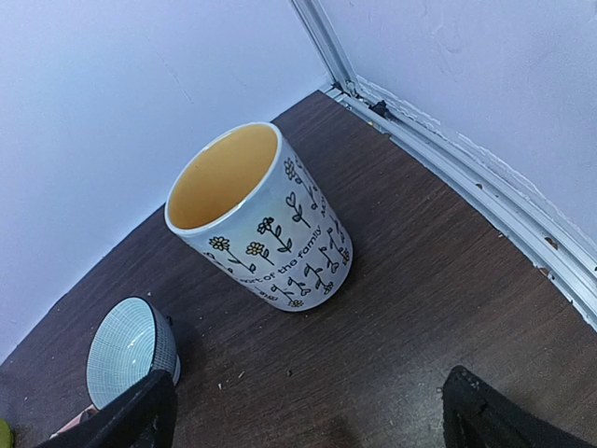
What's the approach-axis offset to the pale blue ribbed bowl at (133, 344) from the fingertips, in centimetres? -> 13.2 cm
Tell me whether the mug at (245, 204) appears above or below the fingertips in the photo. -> above
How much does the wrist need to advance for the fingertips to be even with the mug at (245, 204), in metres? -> 0.081 m
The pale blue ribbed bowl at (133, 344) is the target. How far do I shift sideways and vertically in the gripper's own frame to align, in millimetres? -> left by 169 mm, then down by 131 mm
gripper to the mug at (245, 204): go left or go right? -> left
